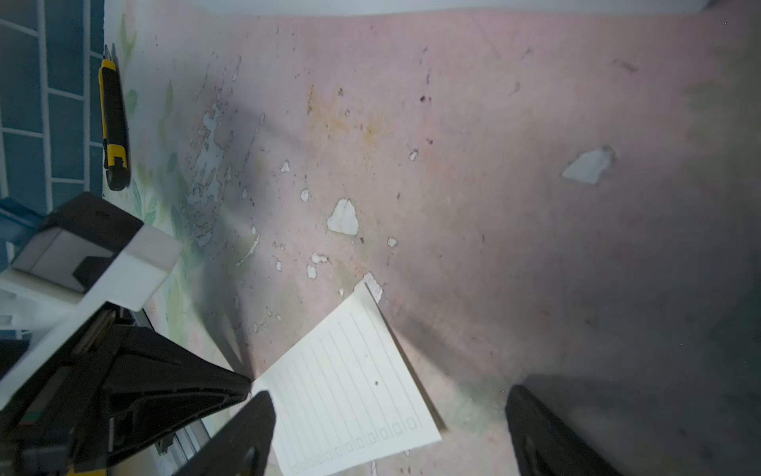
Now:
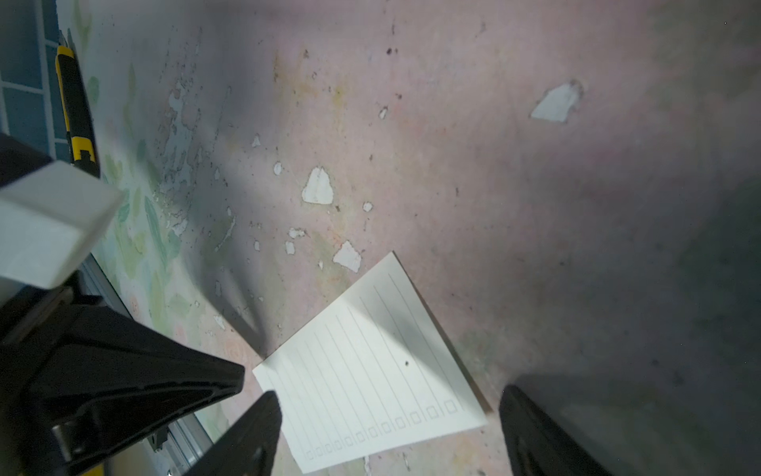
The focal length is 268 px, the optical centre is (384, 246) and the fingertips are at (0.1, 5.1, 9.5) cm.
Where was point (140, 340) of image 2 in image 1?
[173, 354]
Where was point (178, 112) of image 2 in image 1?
[212, 131]
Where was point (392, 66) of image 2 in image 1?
[424, 113]
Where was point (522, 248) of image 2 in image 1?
[547, 302]
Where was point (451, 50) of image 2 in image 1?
[484, 105]
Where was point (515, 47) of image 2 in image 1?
[548, 109]
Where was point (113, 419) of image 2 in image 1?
[146, 418]
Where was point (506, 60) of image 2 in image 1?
[539, 120]
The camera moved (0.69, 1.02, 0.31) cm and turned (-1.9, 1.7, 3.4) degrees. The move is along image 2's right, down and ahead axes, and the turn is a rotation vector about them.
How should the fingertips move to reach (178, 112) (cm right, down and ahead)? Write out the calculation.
Match in image 1: (212, 131)
Lens distortion: small
With the camera's turn undone = (212, 131) rotated by (1.9, -1.7, -3.4) degrees = (191, 129)
Parallax in y = 129 - 112 = 17 px
Pixels from centre = 129 - 246 = -117 px
Depth = (focal length * move down - pixels from centre * move ahead) / parallax = (268 * 1.02 - (-117) * 0.31) / 17 = (273.36 - (-36.27)) / 17 = 309.63 / 17 = 18.2 cm
Right of the camera ≈ -14.0 cm
Down from the camera ≈ -8.6 cm
From the fingertips = (right, down, depth) - fingertips = (-14.0, -8.6, 18.2) - (0.1, 5.1, 9.5) = (-14.1, -13.7, 8.7) cm
If I closed now, would that point be between the fingertips? no
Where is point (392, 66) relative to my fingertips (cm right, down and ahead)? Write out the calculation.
Match in image 1: (424, 113)
Lens distortion: small
With the camera's turn undone = (424, 113) rotated by (1.9, -1.7, -3.4) degrees = (408, 100)
Parallax in y = 100 - 66 = 34 px
Pixels from centre = 100 - 246 = -146 px
Depth = (focal length * move down - pixels from centre * move ahead) / parallax = (268 * 1.02 - (-146) * 0.31) / 34 = (273.36 - (-45.26)) / 34 = 318.62 / 34 = 9.4 cm
Right of the camera ≈ 0.3 cm
Down from the camera ≈ -5.9 cm
From the fingertips = (right, down, depth) - fingertips = (0.3, -5.9, 9.4) - (0.1, 5.1, 9.5) = (0.2, -11.0, -0.1) cm
If I closed now, would that point be between the fingertips? no
